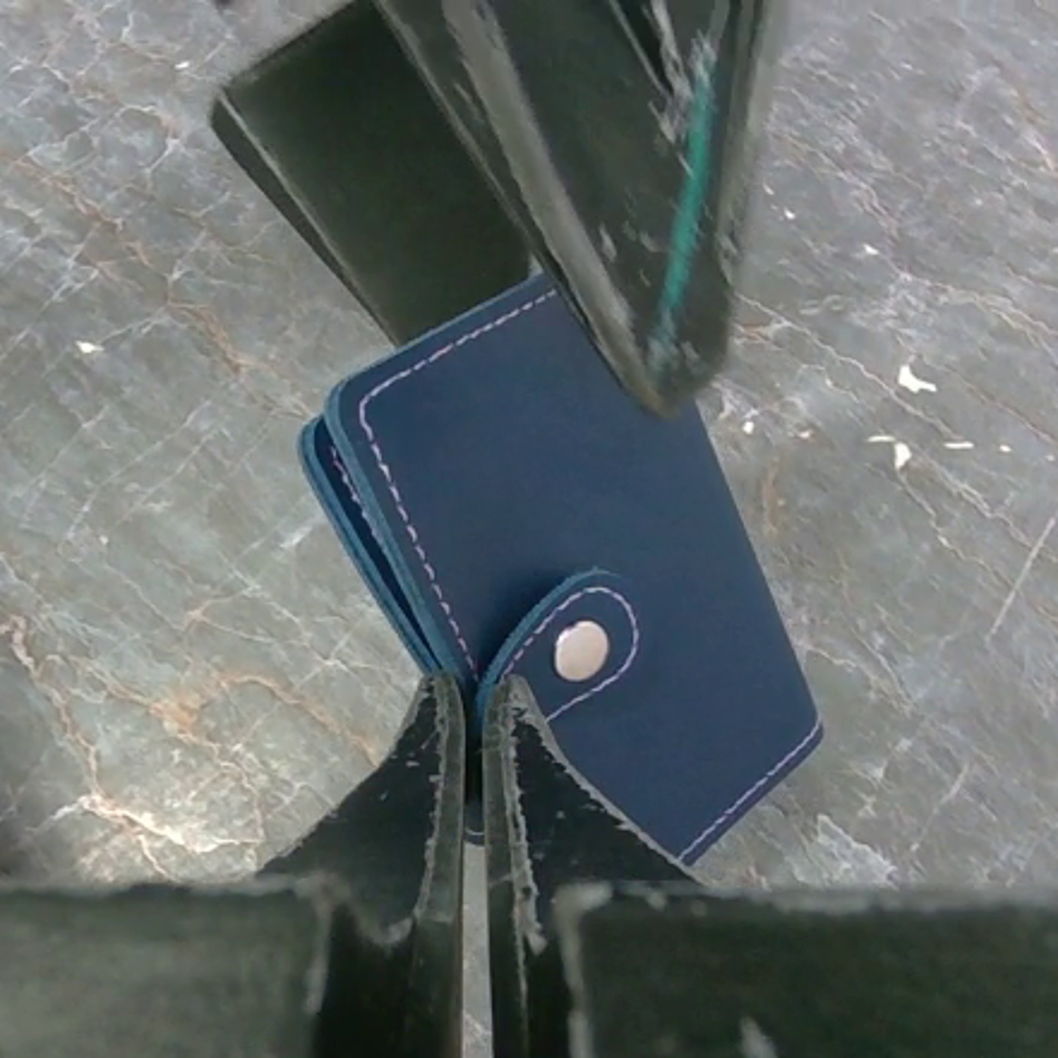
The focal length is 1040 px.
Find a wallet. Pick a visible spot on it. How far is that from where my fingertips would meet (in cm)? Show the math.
Where the fingertips would meet: at (478, 696), depth ~ 15.0 cm
Wallet: at (526, 502), depth ~ 15.1 cm
Ahead = object depth - fingertip depth = 15.1 - 15.0 = 0.1 cm
Right of the fingertips ~ 0.7 cm
Down from the fingertips ~ -2.8 cm
Straight-line distance = sqrt(ahead**2 + right**2 + down**2) = sqrt(0.1**2 + 0.7**2 + (-2.8)**2) = 2.9 cm
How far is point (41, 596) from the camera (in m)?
0.249
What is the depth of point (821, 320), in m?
0.297
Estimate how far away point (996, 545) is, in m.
0.272
